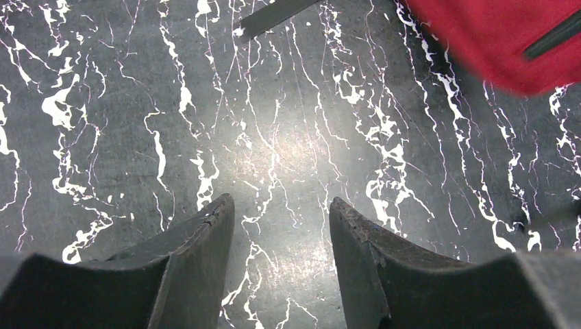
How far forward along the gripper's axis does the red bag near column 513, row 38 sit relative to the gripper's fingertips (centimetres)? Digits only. 19.0
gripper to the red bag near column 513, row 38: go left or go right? right
